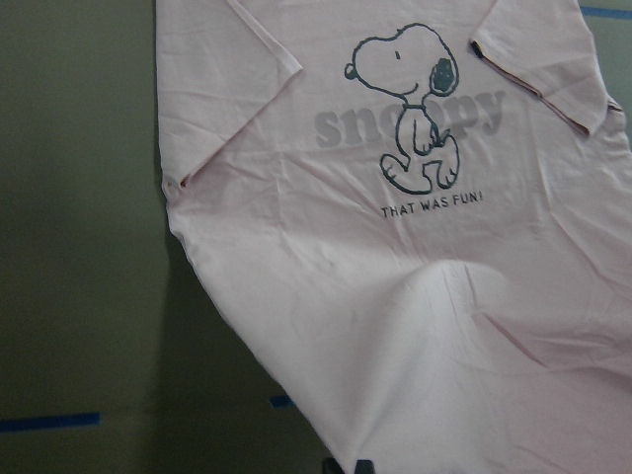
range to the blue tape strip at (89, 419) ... 39 centimeters.
